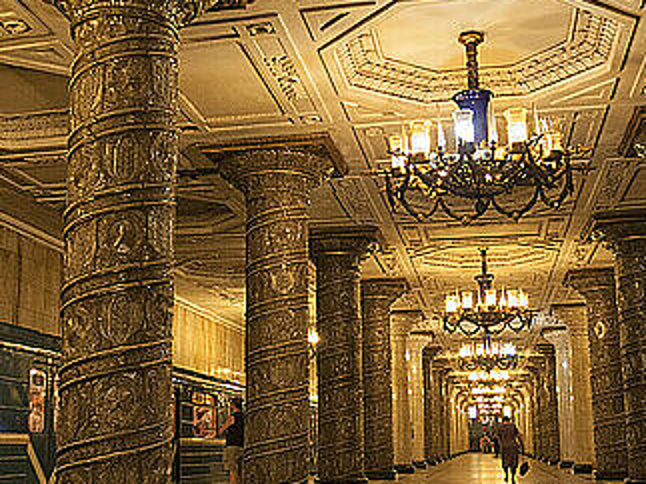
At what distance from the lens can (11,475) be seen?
11.4 meters

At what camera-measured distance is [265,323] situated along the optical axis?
11.2m

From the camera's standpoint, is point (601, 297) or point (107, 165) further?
point (601, 297)

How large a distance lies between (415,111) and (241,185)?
7.84 ft

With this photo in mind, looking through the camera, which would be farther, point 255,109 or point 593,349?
point 593,349

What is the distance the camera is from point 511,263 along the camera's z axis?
19840mm

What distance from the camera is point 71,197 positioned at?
642 cm

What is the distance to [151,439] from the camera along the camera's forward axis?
20.0 ft

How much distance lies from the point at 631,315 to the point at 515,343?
1851cm

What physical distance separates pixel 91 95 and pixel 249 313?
5.27 m

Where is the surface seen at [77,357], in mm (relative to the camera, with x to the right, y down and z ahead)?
(-1598, 747, 6107)

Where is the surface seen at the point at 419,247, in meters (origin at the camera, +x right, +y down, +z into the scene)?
(1.77, 0.10, 17.95)

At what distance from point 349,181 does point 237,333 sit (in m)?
15.4

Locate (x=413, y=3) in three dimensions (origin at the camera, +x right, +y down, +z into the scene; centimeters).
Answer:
(75, -200, 815)

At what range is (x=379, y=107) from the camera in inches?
419

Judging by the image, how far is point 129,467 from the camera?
5997 millimetres

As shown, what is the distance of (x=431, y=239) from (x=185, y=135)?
279 inches

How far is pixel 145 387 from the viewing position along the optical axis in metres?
6.11

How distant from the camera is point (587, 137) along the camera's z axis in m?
11.9

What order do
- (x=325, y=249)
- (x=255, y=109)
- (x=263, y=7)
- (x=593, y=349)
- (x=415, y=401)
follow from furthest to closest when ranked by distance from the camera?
(x=415, y=401)
(x=593, y=349)
(x=325, y=249)
(x=255, y=109)
(x=263, y=7)

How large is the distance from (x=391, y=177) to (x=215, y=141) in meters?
2.41

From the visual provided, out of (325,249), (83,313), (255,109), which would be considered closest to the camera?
(83,313)

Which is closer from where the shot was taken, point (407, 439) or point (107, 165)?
point (107, 165)
